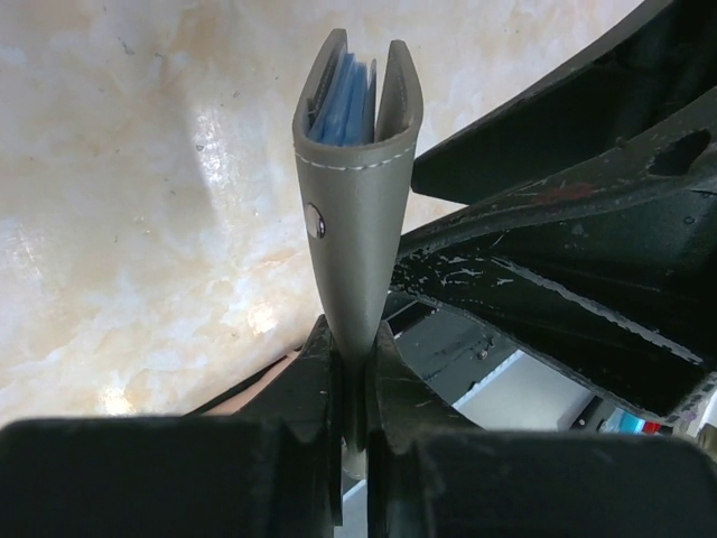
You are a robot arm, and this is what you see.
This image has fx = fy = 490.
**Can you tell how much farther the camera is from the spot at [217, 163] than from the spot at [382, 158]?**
13.7 cm

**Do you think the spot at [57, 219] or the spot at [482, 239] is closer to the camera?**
The spot at [482, 239]

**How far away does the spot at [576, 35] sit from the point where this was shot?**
35.8 cm

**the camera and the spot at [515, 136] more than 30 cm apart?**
No

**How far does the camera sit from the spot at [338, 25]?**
23.2 cm

